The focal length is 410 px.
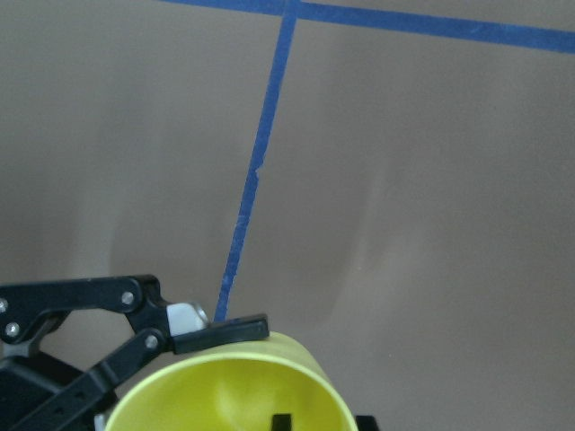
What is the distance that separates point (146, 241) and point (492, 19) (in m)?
0.272

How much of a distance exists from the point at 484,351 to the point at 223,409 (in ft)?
0.493

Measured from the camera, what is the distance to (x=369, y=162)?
251mm

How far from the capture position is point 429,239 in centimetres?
24.0

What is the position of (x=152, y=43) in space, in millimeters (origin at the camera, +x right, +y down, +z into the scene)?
(-100, -125, 304)

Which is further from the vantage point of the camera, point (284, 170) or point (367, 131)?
point (284, 170)

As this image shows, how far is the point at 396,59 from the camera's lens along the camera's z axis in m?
0.240

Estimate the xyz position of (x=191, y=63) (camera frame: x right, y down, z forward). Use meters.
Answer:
(-0.068, -0.107, 0.293)

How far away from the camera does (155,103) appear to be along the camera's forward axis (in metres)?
0.308

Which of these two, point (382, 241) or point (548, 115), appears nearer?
point (548, 115)

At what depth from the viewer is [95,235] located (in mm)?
343

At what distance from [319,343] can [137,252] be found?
0.159m

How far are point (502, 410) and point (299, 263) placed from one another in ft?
0.473

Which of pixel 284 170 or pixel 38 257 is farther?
pixel 38 257

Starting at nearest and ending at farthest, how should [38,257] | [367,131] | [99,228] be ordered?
[367,131]
[99,228]
[38,257]

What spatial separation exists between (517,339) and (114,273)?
0.290 meters

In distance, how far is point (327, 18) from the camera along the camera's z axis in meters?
0.254

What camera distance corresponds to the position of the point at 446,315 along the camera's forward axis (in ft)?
0.789

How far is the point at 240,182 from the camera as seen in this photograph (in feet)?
0.943

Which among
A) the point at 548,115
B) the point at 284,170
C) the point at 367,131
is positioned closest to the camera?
the point at 548,115

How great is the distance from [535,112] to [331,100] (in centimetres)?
11.1

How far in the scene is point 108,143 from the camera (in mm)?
329

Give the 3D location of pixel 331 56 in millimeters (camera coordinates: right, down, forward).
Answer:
(27, -97, 255)
